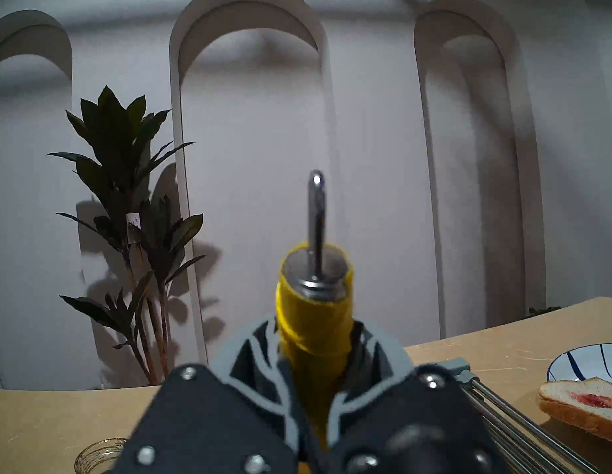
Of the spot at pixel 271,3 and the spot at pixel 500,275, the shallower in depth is the spot at pixel 271,3.
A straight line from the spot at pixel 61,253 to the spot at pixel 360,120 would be one hundred seventy-two centimetres long.
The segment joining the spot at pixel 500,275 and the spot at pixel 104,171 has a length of two hundred thirty centimetres.
